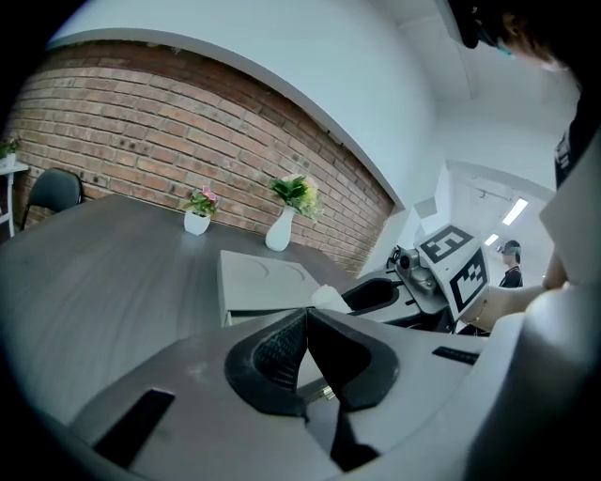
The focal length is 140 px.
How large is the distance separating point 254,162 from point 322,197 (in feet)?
1.388

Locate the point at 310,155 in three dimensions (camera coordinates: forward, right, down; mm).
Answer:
(677, 43, -446)

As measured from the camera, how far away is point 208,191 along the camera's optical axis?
40.5 cm

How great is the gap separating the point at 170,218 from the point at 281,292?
495 mm

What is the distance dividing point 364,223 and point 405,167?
22.70 inches

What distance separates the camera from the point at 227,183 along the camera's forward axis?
54.9cm

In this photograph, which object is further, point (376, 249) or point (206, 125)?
point (376, 249)

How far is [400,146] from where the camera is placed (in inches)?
31.80

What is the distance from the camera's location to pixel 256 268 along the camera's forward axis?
1.012 feet

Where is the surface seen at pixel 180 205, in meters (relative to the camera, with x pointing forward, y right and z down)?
(0.480, -0.509, -0.149)

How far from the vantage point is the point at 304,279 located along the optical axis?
36.1 cm

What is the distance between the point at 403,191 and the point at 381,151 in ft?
1.561

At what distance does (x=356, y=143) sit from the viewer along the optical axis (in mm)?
638

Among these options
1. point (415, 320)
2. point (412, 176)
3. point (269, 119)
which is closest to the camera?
point (415, 320)

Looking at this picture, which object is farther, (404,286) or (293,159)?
(293,159)

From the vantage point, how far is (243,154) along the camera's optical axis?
0.531 m

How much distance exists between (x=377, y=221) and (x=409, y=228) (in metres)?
0.377

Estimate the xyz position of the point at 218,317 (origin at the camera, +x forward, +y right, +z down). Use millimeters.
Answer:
(198, -138, 126)

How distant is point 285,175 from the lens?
0.658 meters

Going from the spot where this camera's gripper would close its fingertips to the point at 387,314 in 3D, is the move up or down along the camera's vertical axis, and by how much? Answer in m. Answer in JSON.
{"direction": "down", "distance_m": 0.022}

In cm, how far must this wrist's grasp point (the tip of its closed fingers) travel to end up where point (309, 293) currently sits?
20.5

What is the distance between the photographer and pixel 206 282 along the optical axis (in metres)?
0.253

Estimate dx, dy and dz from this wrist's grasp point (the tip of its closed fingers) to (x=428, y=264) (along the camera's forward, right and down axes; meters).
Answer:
(0.018, 0.134, -0.027)

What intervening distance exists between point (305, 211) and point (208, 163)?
454mm

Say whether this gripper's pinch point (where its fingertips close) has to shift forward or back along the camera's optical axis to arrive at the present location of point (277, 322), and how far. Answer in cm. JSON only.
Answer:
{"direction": "back", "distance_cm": 2.8}

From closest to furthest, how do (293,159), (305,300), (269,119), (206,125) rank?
(305,300)
(206,125)
(269,119)
(293,159)
